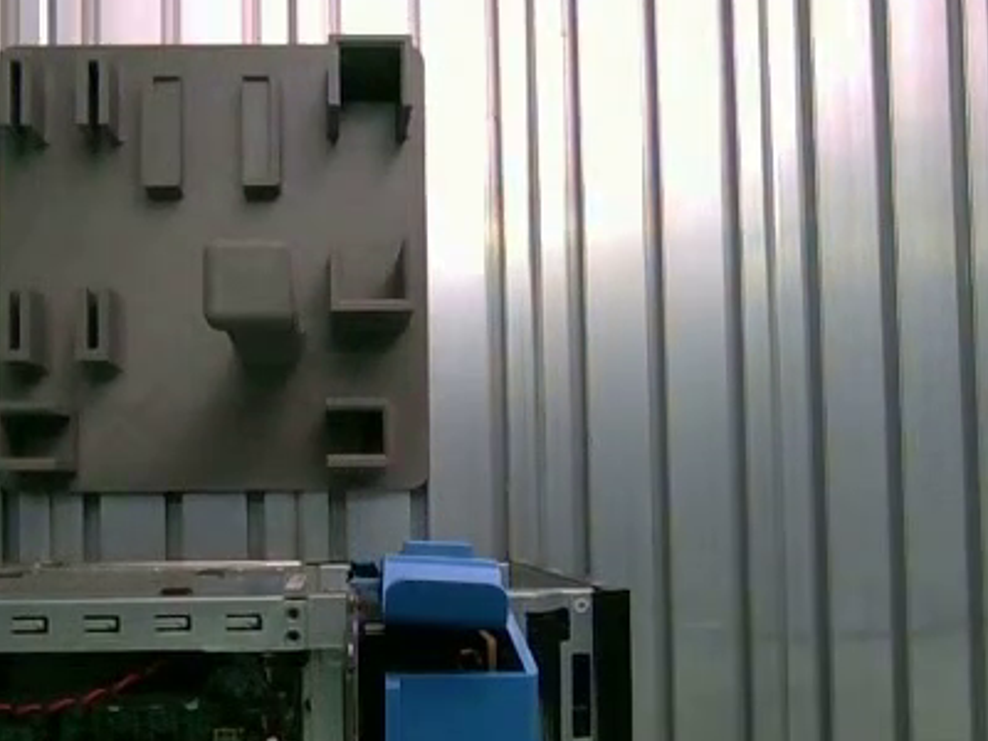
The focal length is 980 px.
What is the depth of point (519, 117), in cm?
48.6
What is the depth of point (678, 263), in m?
0.487
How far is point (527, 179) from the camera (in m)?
0.486
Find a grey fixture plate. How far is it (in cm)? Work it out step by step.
Pixel: (213, 206)
Endpoints: (208, 48), (208, 490)
Apparent size = 490 − 48 = 442 px
Physical size ≈ 21.3 cm
Depth = focal length × physical size ÷ apparent size = 980 × 21.3 ÷ 442 = 47.2 cm
